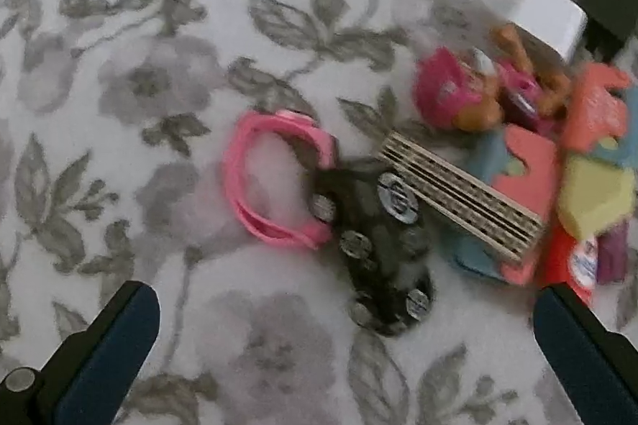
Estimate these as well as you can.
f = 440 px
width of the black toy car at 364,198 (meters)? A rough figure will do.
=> 0.03 m
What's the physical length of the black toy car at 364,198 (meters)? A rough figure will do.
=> My estimate is 0.07 m.
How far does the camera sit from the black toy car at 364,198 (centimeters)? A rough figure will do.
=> Close to 16 cm.
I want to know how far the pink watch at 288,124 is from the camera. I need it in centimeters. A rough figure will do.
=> The depth is 20 cm.
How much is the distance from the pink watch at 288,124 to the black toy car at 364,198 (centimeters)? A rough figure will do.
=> It's about 6 cm.
